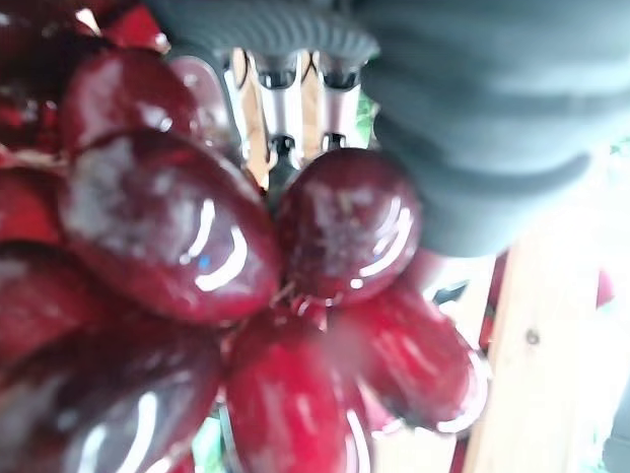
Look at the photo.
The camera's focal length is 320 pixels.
Query: Need depth of the spot at (x=415, y=78) from the camera. Give it in cm. No need to be exact.
Result: 9 cm
Query: What's the distance to the spot at (x=254, y=323) from the camera position, in cm? No need to be exact.
Result: 10 cm
Query: What is the depth value of the spot at (x=9, y=337), in cm? No need to be exact.
Result: 7 cm
Query: From the camera, how far is the spot at (x=165, y=54), in cm? No need to be exact.
Result: 12 cm
Query: distance from camera to the spot at (x=209, y=310), in cm? No need to be exact.
Result: 8 cm
Query: How much distance lies between the spot at (x=327, y=450) and the spot at (x=415, y=78), point to point, in cm? No need to be exact.
Result: 11 cm
Query: Under 21 cm from the camera, the spot at (x=327, y=450)? Yes or no?
Result: Yes
Query: From where this photo was taken, how far away is the spot at (x=474, y=134), in cm? No need to be exact.
Result: 9 cm
